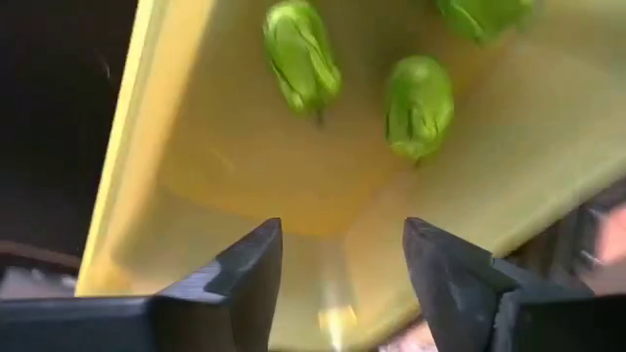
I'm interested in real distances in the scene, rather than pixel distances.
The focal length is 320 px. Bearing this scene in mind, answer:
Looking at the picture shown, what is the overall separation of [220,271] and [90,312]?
0.111 feet

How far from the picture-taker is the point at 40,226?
0.17 metres

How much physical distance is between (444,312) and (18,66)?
168mm

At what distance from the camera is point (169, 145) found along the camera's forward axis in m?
0.14

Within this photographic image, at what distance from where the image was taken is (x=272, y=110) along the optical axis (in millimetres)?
135

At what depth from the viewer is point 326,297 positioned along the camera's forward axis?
174 millimetres

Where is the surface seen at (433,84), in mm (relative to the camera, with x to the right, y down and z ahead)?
(43, -35, 119)

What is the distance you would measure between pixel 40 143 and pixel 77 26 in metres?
0.06

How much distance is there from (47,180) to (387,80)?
0.553ft

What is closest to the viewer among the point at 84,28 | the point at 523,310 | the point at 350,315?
the point at 523,310

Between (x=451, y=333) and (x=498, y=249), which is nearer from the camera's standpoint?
(x=451, y=333)

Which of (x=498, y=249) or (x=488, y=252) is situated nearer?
(x=488, y=252)

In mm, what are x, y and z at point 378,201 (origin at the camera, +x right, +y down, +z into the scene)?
(31, 13, 168)

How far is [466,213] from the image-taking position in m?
0.13

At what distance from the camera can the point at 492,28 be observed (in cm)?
11.0

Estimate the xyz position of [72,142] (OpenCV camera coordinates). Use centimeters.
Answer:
(-11.1, -1.6, 14.2)

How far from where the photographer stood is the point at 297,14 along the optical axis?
0.10 meters

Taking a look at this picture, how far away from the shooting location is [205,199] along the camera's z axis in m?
0.17

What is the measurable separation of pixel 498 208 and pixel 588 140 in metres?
0.04

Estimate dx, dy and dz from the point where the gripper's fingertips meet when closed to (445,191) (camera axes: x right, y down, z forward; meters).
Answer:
(0.044, -0.013, 0.027)

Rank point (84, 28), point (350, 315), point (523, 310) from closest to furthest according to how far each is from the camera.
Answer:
1. point (523, 310)
2. point (84, 28)
3. point (350, 315)

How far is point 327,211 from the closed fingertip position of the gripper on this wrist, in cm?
6.9

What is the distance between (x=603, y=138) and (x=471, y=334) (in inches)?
2.97

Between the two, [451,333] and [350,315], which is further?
[350,315]

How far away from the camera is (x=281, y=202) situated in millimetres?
171

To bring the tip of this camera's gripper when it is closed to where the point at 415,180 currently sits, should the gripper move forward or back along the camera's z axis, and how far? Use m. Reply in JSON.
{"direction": "forward", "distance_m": 0.042}

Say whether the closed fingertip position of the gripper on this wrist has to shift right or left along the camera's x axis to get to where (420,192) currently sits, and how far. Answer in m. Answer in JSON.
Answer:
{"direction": "right", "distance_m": 0.036}
